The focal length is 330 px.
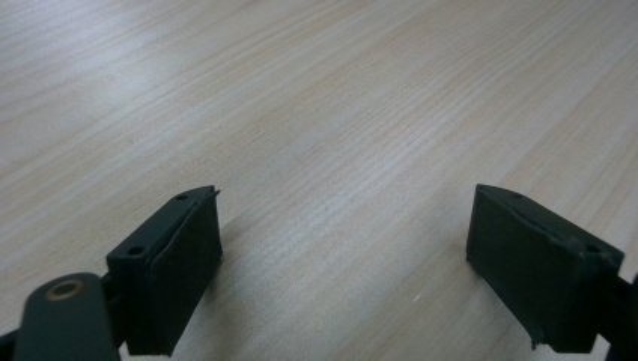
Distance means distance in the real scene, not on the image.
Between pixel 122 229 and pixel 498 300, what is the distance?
124 millimetres

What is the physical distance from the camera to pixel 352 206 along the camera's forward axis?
115 millimetres

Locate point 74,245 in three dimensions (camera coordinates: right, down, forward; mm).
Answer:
(-80, 21, 106)

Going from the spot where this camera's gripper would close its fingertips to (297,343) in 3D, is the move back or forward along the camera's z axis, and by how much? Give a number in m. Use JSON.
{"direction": "back", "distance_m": 0.019}

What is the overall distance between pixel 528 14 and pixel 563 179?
0.099 metres

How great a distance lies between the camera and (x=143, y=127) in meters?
0.130

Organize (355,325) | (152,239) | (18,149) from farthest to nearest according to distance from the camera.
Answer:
(18,149)
(355,325)
(152,239)

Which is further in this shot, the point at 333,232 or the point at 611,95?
the point at 611,95

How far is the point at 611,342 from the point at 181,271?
0.265 feet

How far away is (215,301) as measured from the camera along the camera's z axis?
0.326 ft

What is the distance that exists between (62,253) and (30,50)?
0.351 ft

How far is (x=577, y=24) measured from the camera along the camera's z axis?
0.540ft

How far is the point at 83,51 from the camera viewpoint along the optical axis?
0.150 m

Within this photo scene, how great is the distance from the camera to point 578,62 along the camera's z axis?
0.152 m

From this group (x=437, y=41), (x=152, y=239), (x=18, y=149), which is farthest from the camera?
(x=437, y=41)

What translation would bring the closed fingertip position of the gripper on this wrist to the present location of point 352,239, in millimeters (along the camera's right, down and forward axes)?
(2, 12, -4)

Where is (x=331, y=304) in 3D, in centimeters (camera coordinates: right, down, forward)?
(0.4, 3.8, 9.9)

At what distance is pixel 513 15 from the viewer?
0.167 m

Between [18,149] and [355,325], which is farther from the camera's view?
[18,149]

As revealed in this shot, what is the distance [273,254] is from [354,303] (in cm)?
3.0

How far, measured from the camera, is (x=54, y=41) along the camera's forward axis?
0.501 feet

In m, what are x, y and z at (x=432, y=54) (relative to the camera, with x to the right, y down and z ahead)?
(0.053, -0.059, 0.152)

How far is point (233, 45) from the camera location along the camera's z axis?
0.153 meters

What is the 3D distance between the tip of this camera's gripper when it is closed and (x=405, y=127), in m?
0.043

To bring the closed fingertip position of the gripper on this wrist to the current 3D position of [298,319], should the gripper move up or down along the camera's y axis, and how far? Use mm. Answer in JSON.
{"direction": "down", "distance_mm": 34}

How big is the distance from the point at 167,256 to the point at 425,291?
7.6cm

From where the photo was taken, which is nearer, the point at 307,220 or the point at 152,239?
the point at 152,239
